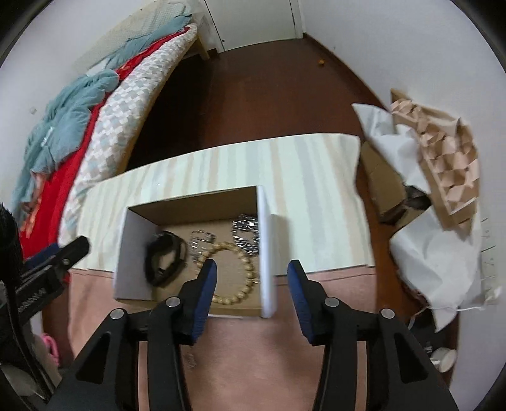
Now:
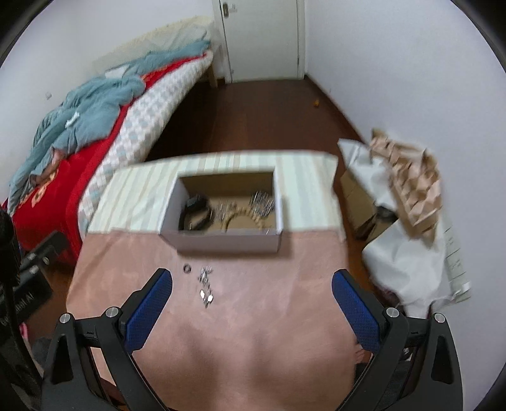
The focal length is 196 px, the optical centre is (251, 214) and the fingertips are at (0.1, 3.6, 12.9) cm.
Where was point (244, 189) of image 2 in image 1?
[224, 211]
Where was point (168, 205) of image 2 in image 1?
[119, 258]
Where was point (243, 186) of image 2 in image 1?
[222, 207]
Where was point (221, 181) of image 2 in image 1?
[191, 205]
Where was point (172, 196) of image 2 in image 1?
[123, 245]
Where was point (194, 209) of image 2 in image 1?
[161, 247]
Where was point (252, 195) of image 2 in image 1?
[235, 220]
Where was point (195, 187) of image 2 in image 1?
[159, 215]
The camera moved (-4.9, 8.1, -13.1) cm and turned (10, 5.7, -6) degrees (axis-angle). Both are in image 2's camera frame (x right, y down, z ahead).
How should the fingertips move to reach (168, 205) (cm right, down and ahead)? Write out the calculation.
In image 1: (119, 258)
Lens distortion: too large to triangulate
Depth ≈ 29.6 cm
Right of the camera ≈ -13.5 cm
Down from the camera ≈ -1.4 cm
Offset = (right, down, depth) − fingertips = (-13.5, -1.4, 29.6) − (0.1, 3.6, 12.9) = (-13.6, -5.0, 16.7) cm
Between the fingers? no
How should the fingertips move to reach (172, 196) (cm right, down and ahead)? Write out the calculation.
In image 1: (123, 245)
Lens distortion: too large to triangulate
Depth ≈ 31.3 cm
Right of the camera ≈ -13.4 cm
Down from the camera ≈ -3.1 cm
Offset = (right, down, depth) − fingertips = (-13.4, -3.1, 31.3) − (0.1, 3.6, 12.9) = (-13.5, -6.7, 18.4) cm
Between the fingers? no
